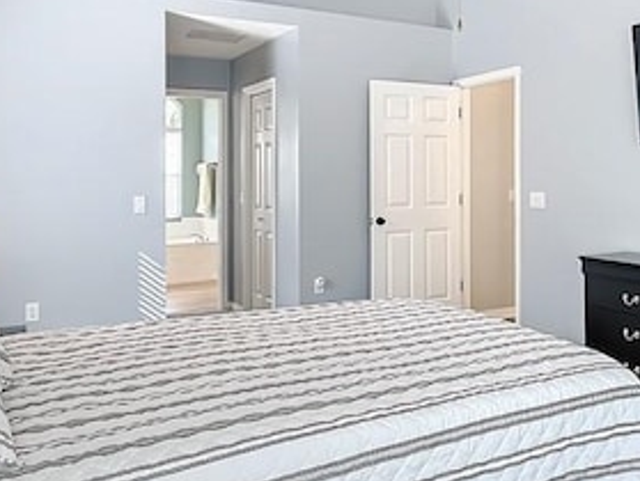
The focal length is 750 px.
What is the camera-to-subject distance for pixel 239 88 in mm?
7354

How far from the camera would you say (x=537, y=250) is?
5.27 m

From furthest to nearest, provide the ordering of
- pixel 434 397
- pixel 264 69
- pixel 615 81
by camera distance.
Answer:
1. pixel 264 69
2. pixel 615 81
3. pixel 434 397

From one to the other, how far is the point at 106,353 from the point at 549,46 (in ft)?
12.0

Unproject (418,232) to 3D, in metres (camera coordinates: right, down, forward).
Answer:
(0.82, -0.07, 6.13)

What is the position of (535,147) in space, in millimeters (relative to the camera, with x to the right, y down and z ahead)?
(1558, -672, 5195)

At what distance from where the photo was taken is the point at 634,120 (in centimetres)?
430

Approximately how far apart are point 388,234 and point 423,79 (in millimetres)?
1319

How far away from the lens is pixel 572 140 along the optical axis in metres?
4.83

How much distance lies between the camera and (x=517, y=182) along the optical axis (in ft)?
17.7

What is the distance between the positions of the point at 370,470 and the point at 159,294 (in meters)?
3.79

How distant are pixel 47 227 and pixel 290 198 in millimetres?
1671

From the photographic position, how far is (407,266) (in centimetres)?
610

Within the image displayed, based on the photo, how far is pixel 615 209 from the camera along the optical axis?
449 centimetres

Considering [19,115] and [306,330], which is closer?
[306,330]

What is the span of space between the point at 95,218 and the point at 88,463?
12.2ft

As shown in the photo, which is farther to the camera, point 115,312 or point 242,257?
point 242,257

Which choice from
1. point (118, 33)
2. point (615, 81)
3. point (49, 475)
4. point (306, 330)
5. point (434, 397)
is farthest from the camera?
point (118, 33)

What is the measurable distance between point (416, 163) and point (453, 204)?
510mm

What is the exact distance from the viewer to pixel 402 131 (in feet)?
19.7

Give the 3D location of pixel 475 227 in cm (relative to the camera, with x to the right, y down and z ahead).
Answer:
(138, -11, 646)

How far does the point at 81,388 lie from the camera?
224 cm

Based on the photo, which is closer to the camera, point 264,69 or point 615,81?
point 615,81
